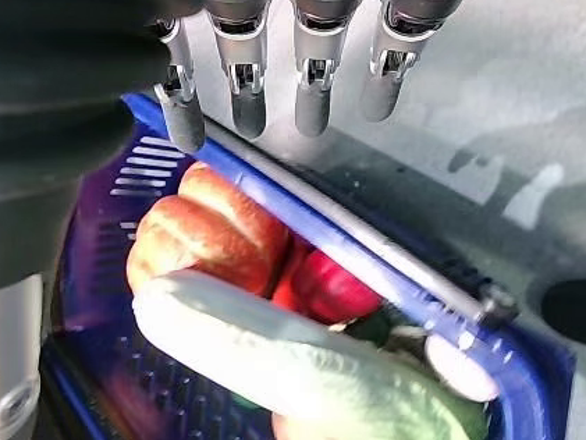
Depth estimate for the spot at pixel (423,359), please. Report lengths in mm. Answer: 410 millimetres.
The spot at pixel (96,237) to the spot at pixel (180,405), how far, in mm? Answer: 226 millimetres.
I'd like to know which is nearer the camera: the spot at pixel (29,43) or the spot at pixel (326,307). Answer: The spot at pixel (29,43).
